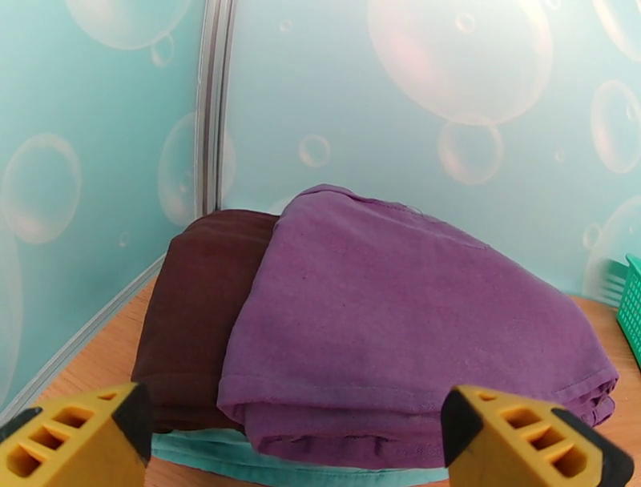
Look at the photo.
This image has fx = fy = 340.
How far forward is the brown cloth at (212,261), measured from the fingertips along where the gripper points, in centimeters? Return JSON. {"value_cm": 17.4}
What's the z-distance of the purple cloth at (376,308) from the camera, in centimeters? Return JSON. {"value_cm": 21.4}
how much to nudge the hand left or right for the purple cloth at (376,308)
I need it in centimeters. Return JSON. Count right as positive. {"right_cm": 4.8}
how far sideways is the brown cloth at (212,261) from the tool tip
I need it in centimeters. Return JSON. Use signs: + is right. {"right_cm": -7.2}
